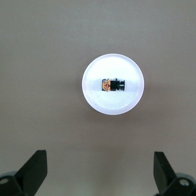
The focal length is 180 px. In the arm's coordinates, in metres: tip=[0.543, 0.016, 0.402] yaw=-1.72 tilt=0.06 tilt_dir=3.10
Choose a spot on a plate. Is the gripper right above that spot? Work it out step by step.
Plate: at (113, 105)
Going straight down, the gripper lands at: (108, 87)
Gap right in the image ≈ 0.014 m
Gap up in the image ≈ -0.062 m
Image right, in the arm's axes = (cos(yaw), sin(yaw)) = (cos(-1.72), sin(-1.72)) = (-0.149, -0.989)
Image up, in the arm's axes = (-sin(yaw), cos(yaw)) = (0.989, -0.149)
Move = gap right × image right + gap up × image up = 0.014 × (-0.149, -0.989) + (-0.062) × (0.989, -0.149) = (-0.063, -0.005) m
Goal = tip + move = (0.543, 0.016) + (-0.063, -0.005) = (0.480, 0.011) m
Distance to move = √((-0.063)² + (-0.005)²) = 0.063 m
Lined up (within 0.02 m)? 0.063 ≥ 0.02, so no
